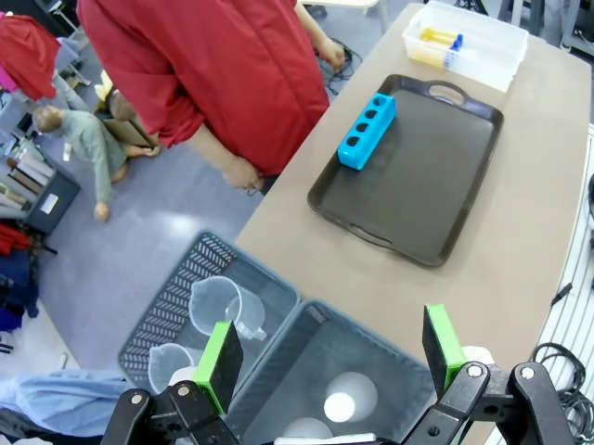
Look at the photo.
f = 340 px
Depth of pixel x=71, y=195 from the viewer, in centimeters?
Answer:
231.2 cm
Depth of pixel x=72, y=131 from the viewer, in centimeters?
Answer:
182.4 cm
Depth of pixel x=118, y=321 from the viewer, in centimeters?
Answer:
177.1 cm
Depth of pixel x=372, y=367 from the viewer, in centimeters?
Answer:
51.6 cm
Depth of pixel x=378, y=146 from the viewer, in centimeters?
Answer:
67.6 cm
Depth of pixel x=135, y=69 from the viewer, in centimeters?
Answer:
55.4 cm
